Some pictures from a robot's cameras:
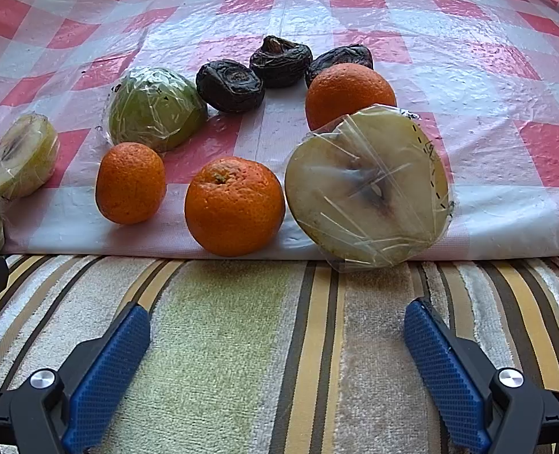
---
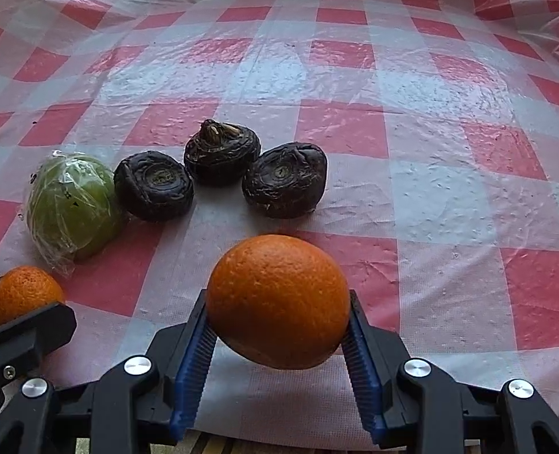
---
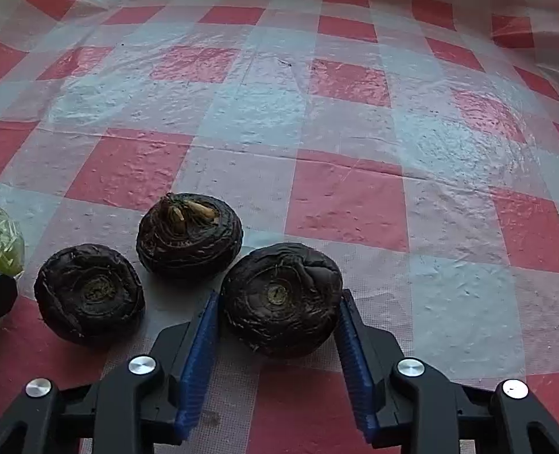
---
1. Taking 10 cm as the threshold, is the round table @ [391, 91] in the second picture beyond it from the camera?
yes
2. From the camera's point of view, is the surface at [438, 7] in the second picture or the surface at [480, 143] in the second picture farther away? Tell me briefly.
That's the surface at [438, 7] in the second picture.
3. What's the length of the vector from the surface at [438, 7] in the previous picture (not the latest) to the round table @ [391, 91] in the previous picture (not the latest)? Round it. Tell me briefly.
Around 29 cm.
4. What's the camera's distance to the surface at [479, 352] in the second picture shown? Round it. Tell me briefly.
Looks like 12 cm.
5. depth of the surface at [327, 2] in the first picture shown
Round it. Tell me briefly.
Roughly 30 cm from the viewpoint.
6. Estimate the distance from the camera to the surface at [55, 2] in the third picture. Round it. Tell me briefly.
I'd estimate 28 cm.
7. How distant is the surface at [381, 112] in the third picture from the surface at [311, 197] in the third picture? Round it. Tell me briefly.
~9 cm
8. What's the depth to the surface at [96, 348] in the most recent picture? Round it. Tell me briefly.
The depth is 12 cm.
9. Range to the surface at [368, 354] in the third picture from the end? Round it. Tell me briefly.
I'd estimate 10 cm.
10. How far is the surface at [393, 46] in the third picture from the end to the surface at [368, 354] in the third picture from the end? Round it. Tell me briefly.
Estimated: 23 cm.
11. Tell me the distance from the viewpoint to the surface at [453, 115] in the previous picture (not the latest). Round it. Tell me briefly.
It's roughly 22 cm from the lens.
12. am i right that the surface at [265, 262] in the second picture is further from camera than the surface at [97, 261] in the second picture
no
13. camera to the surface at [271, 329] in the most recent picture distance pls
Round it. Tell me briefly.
11 cm, roughly.
